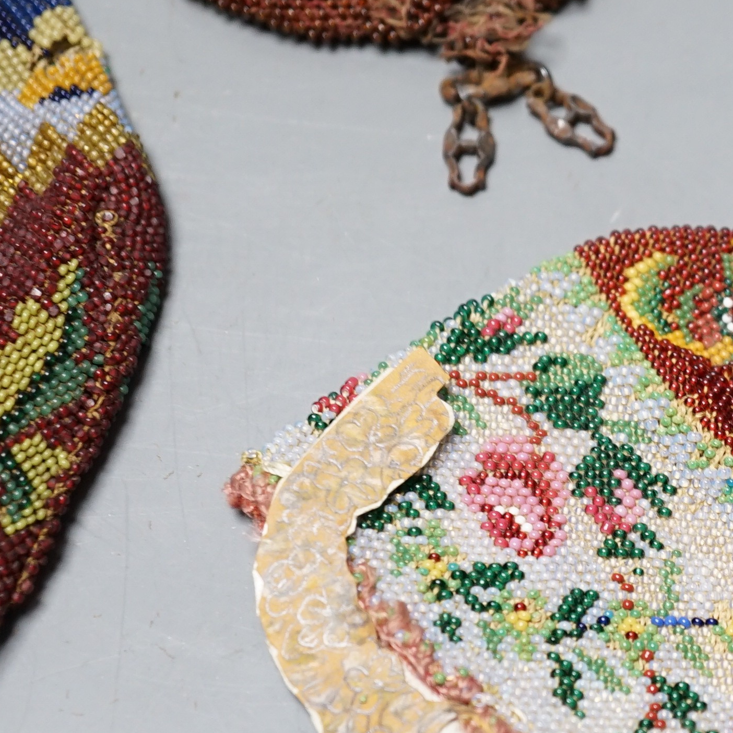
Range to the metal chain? Looks like 38.3 centimeters.
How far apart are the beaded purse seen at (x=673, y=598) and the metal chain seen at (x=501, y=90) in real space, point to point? That's roughly 8.9 centimeters.
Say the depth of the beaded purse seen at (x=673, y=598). Depth: 35.5 centimeters.
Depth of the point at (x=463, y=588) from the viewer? Looks like 35.1 centimeters.
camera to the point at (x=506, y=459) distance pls Approximately 35.8 centimeters.
